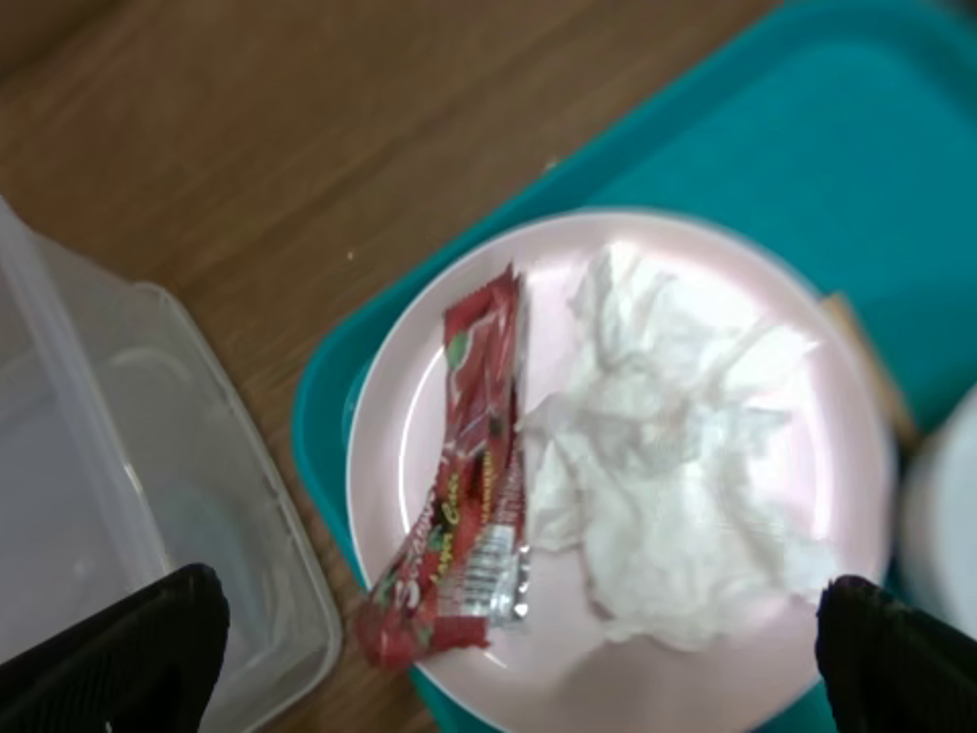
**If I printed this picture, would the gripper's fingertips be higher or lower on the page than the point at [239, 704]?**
Higher

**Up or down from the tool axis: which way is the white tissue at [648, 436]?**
Down

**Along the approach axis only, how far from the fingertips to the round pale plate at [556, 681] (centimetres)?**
8.9 cm

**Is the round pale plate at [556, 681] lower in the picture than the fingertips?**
Yes

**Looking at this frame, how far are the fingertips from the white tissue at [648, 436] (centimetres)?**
14.5 cm

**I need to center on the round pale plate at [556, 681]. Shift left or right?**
Right

